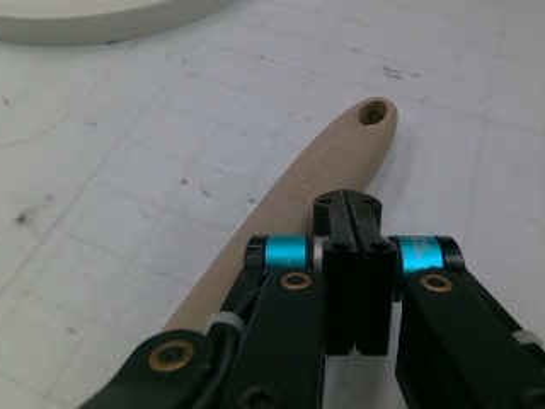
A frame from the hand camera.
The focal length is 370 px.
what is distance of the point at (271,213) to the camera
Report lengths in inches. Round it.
4 in
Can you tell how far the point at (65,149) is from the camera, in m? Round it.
0.14 m
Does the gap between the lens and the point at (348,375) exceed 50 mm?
yep
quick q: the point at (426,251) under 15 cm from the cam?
yep
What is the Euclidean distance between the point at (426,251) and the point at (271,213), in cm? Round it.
4 cm
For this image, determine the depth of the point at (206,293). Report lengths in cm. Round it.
9 cm
